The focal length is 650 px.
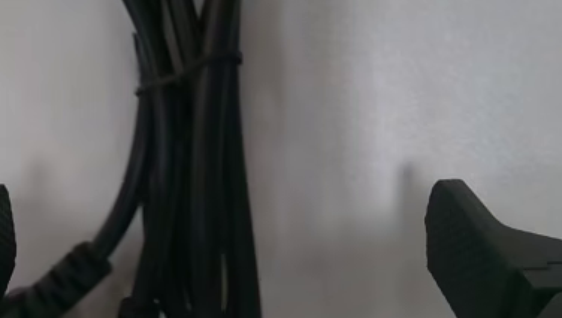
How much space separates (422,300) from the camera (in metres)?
0.186

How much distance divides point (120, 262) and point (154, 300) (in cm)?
2.2

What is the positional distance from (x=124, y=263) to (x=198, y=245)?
33 millimetres

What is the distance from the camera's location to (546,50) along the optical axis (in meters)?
0.181

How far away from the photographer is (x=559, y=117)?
183 mm

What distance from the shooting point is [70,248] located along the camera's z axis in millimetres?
177

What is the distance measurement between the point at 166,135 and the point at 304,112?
4.0 centimetres

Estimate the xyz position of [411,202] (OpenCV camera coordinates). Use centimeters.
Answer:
(3.4, 1.2, 18.2)

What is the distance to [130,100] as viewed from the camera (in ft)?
0.569

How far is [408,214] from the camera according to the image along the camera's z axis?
0.599 ft

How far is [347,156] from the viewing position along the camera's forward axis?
0.179 metres

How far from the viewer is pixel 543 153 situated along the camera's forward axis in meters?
0.184

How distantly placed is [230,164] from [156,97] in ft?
0.080

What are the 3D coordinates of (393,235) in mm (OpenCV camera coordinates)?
(30, 21, 183)

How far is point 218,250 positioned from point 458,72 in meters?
0.079

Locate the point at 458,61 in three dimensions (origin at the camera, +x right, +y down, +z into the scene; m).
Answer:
(0.045, -0.025, 0.179)

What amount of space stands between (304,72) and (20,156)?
8.1 cm

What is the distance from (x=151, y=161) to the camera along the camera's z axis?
0.535 ft
